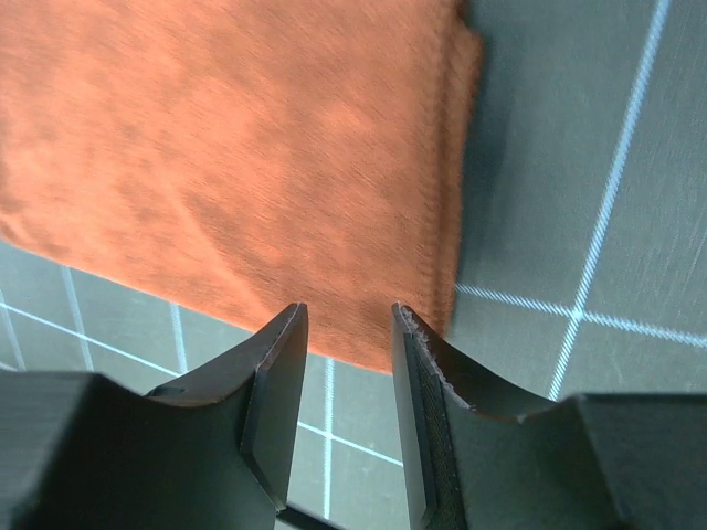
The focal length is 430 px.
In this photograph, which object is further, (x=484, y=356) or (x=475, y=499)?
(x=484, y=356)

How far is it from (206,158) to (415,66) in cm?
10.2

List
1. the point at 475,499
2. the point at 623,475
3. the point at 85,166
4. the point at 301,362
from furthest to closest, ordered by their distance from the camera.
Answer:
the point at 85,166 → the point at 301,362 → the point at 475,499 → the point at 623,475

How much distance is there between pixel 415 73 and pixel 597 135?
0.205ft

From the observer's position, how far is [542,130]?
0.480 feet

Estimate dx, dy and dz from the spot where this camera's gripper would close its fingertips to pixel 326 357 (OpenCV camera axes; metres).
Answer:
(-0.012, 0.030, 0.076)

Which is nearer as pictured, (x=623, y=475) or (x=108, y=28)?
(x=623, y=475)

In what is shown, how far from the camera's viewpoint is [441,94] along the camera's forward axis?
0.141 metres

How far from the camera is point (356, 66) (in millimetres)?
152

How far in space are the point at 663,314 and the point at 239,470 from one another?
0.151 metres

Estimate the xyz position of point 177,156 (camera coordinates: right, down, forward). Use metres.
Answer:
(-0.083, -0.050, 0.200)

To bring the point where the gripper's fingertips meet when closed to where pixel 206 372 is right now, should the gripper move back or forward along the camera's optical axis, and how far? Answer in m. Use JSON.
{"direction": "back", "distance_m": 0.064}

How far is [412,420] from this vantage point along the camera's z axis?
0.339 ft

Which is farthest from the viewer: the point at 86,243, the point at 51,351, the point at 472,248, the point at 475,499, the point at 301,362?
the point at 51,351

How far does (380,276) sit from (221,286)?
0.285ft

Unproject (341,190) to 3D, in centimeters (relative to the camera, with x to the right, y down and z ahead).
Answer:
(-0.5, -2.9, 17.0)

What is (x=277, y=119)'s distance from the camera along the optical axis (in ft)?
0.564

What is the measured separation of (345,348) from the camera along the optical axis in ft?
0.647

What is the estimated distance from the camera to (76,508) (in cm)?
3.4

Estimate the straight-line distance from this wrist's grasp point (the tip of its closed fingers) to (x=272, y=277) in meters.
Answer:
0.063

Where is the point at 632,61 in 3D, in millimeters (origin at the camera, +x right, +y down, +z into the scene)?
(84, -62, 129)

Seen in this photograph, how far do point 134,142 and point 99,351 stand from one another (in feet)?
0.622

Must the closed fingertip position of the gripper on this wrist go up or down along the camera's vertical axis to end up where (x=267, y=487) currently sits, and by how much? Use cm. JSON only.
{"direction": "down", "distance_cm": 2.8}

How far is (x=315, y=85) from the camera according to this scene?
161 millimetres

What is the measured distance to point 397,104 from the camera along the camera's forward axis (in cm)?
14.9

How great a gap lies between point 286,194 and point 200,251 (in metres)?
0.062
